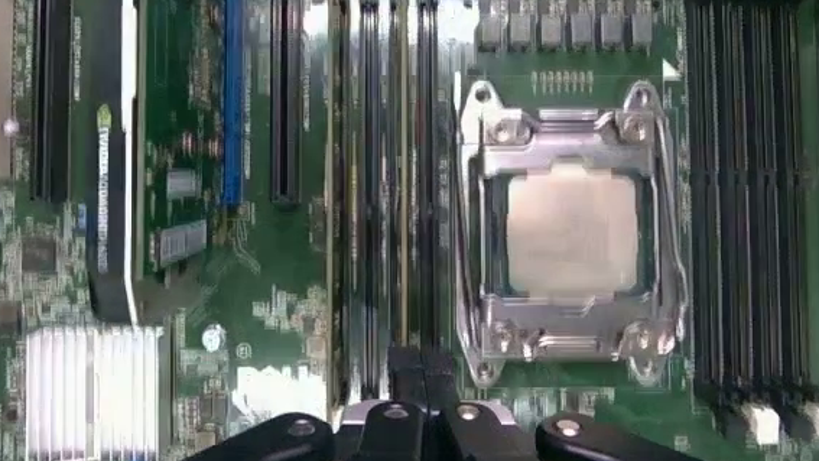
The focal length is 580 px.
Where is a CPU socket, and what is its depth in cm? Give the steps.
Pixel: (569, 270)
Opposite edges: (571, 109), (571, 359)
Size in pixels = 359 - 109 = 250 px
Real size ~ 8.4 cm
Distance = focal length * real size / size in pixels = 580 * 8.4 / 250 = 19.5 cm
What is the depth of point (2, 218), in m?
0.20
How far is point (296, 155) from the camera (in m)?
0.20
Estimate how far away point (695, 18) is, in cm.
19.5
